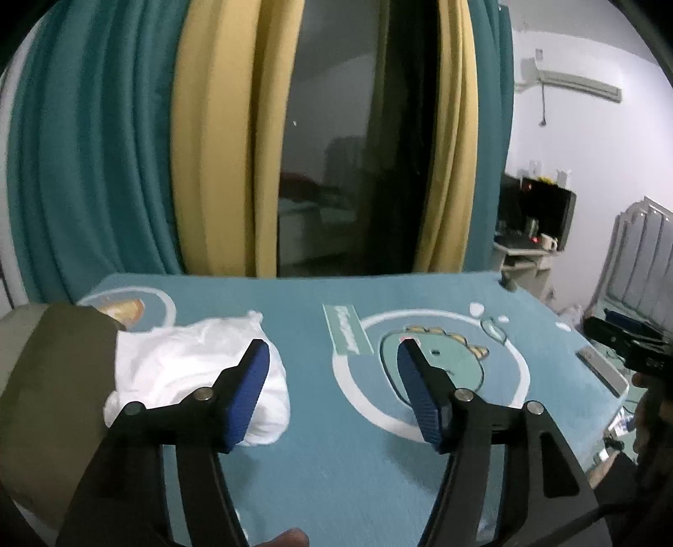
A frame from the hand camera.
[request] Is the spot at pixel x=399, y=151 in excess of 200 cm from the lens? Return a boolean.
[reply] false
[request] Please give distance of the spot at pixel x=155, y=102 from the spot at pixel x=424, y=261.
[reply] approx 109.4 cm
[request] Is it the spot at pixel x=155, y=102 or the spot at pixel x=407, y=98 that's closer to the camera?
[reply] The closer one is the spot at pixel x=155, y=102.
